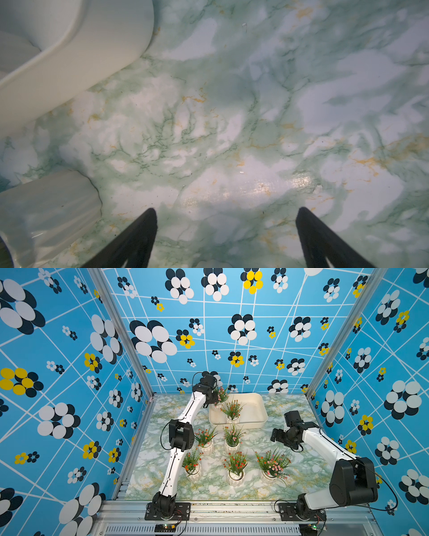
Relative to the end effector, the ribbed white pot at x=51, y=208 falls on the left.
